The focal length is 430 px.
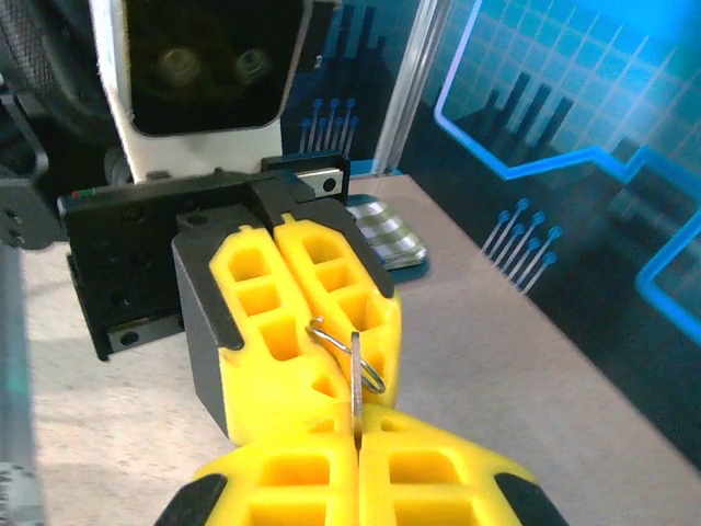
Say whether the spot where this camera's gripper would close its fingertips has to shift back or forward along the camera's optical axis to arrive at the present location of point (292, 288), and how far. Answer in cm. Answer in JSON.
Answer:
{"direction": "forward", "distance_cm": 2.0}

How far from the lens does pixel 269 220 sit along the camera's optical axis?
0.417 ft

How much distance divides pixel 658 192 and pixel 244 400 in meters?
0.62

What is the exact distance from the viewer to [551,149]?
656mm

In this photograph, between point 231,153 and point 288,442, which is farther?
point 231,153

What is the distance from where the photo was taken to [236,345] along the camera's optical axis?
98mm

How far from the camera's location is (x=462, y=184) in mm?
821

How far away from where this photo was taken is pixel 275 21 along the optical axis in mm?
100

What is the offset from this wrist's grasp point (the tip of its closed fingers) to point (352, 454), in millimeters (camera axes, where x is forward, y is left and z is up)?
(-24, 1, 4)

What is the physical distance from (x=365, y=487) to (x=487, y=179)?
30.38 inches

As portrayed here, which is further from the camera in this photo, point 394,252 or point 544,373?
point 394,252

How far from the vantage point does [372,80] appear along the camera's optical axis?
83.8 cm

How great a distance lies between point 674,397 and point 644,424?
0.189 ft

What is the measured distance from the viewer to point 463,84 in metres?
0.78

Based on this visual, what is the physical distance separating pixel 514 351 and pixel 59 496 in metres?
0.57

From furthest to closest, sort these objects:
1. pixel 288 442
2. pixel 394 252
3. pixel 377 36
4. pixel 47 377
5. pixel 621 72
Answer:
1. pixel 377 36
2. pixel 394 252
3. pixel 621 72
4. pixel 47 377
5. pixel 288 442

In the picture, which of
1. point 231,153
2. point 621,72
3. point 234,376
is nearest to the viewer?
point 234,376

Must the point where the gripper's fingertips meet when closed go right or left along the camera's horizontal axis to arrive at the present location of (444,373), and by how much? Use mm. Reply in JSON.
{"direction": "right", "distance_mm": 124}

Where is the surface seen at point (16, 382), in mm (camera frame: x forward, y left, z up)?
(449, 355, -122)

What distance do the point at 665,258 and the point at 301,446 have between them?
2.079 ft

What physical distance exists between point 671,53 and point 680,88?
4.3 cm

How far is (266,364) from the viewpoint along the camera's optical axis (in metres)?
0.10

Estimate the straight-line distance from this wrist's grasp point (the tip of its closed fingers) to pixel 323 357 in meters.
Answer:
0.02

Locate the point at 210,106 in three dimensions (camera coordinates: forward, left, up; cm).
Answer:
(11.1, 3.7, 4.2)

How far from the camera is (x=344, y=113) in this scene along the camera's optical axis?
33.82 inches

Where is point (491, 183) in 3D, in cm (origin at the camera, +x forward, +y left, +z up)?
(76.5, -24.9, 15.0)

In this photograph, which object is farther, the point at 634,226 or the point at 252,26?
the point at 634,226
